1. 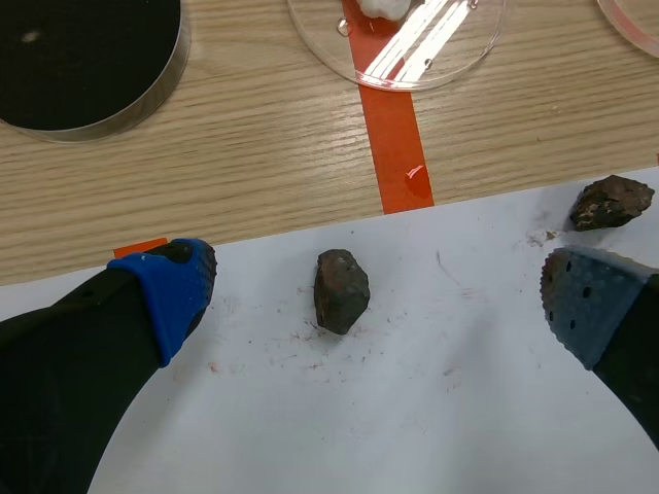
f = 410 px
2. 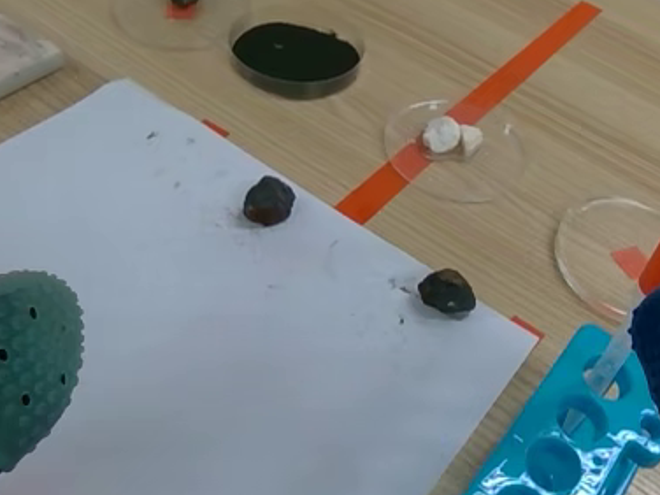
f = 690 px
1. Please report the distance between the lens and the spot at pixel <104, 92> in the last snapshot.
44 cm
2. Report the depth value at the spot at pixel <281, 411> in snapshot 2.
31 cm
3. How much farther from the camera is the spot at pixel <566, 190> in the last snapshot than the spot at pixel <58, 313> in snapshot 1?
35 cm
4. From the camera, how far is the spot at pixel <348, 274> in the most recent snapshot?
37 cm
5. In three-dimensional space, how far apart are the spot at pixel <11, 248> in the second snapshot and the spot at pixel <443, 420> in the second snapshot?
23 cm
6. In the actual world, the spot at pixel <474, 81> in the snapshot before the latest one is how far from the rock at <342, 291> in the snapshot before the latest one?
11 cm
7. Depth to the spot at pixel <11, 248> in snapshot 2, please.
36 cm
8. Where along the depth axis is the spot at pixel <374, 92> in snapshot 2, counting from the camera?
47 cm
